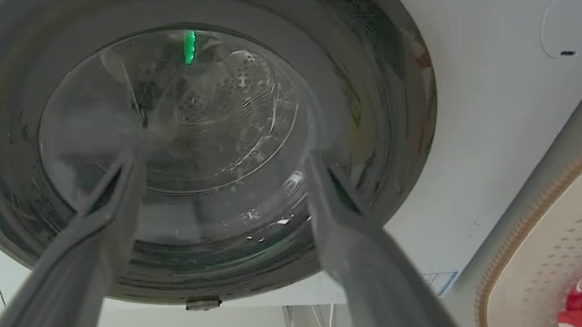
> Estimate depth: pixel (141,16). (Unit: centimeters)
approx. 29.5 centimeters
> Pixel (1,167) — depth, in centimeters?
approx. 35.3 centimeters
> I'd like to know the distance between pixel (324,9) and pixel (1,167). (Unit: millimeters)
approx. 337 millimeters
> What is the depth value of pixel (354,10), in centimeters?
approx. 33.7 centimeters
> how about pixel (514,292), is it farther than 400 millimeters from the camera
yes
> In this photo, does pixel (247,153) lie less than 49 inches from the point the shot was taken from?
yes
